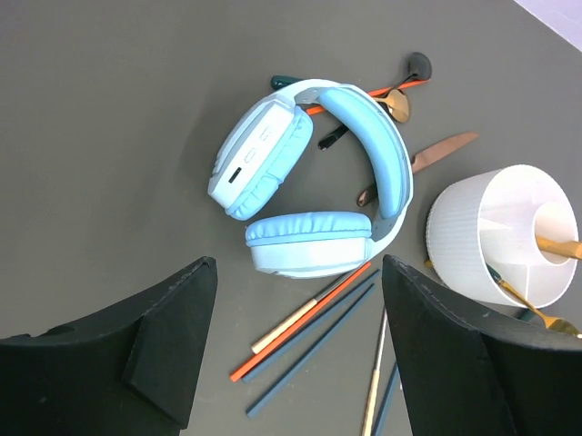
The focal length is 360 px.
**how far to the headphones from the fingertips
a: 282 millimetres
b: 136 millimetres**
b

**The distance from the gripper fingertips to the orange chopstick at (282, 338) is what?
a: 227 millimetres
b: 113 millimetres
c: 458 millimetres**
a

